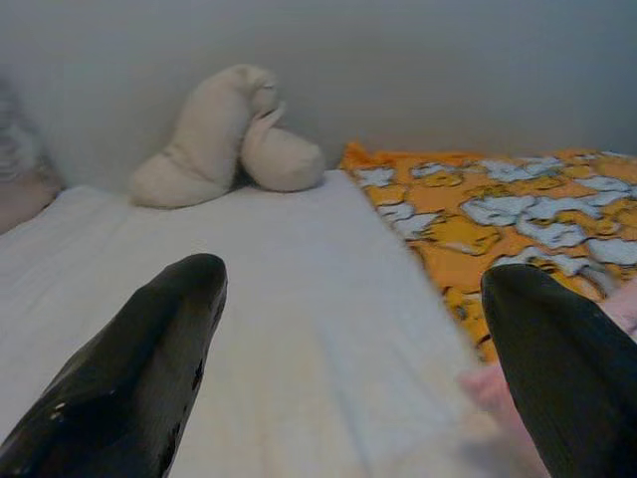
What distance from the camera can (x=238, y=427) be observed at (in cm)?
38.2

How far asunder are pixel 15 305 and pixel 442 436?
623mm

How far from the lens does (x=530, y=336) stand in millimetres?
79

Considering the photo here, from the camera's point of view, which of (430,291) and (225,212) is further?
(225,212)

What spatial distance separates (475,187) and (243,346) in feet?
2.248

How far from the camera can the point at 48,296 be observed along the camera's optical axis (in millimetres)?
627

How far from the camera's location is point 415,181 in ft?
3.277

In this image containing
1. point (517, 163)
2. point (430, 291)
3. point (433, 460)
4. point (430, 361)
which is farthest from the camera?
point (517, 163)

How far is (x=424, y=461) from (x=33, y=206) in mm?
1115

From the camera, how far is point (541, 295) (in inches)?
3.15

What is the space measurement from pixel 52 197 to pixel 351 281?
97.4cm

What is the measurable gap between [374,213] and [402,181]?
0.188 m

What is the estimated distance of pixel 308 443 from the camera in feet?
1.186

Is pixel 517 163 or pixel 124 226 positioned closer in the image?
pixel 124 226

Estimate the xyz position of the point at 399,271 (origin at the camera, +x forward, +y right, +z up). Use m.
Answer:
(0.631, 0.124, -0.047)

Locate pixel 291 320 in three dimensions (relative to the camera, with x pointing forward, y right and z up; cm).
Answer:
(53.6, -3.8, -10.4)

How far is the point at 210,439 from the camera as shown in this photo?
371mm

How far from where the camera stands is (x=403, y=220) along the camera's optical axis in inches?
31.28

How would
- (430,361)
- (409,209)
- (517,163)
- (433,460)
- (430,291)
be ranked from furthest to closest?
(517,163), (409,209), (430,291), (430,361), (433,460)

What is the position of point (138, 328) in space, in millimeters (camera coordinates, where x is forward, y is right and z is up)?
(66, -30, -14)

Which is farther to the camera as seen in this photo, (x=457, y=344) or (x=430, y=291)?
(x=430, y=291)

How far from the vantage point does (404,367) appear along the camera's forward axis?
44.0 cm

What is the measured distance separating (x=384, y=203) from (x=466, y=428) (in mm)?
580
